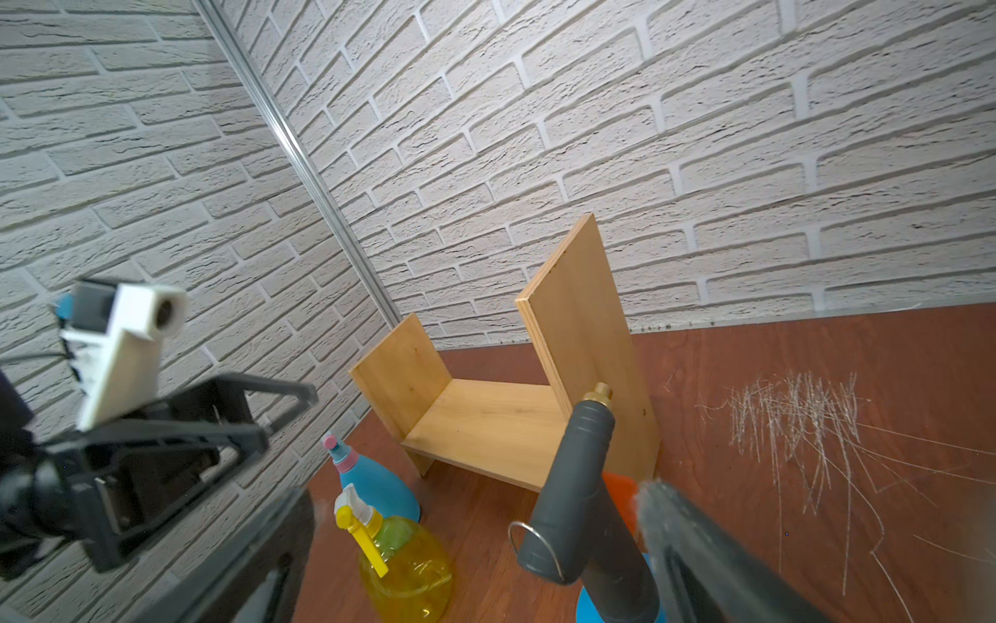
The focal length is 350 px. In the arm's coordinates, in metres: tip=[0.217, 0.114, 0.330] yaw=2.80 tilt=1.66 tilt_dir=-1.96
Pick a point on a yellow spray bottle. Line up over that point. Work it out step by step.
Yellow spray bottle: at (406, 576)
Spot straight below the gripper: below the picture
Error right in the picture ≈ -0.215 m
Error up in the picture ≈ 0.192 m
Picture right, in the arm's axes = (cos(yaw), sin(yaw)) = (cos(2.80), sin(2.80)) = (-0.942, 0.335)
Picture up, in the arm's axes = (-sin(yaw), cos(yaw)) = (-0.335, -0.942)
Move = error right · picture right + error up · picture up = -0.215 · (-0.942, 0.335) + 0.192 · (-0.335, -0.942) = (0.138, -0.253) m
Target = tip + move = (0.217, 0.114) + (0.138, -0.253) = (0.355, -0.139) m
Length of the move = √(0.138² + (-0.253)²) = 0.288 m
Lined up before the move (within 0.02 m)? 0.288 ≥ 0.02, so no
